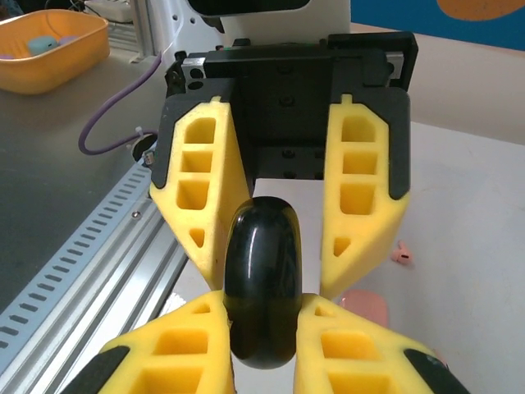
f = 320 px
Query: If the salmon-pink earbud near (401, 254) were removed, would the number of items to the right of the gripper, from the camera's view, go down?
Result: yes
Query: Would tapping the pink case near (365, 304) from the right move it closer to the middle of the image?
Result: yes
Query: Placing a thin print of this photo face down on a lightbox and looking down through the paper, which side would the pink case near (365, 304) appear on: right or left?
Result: left
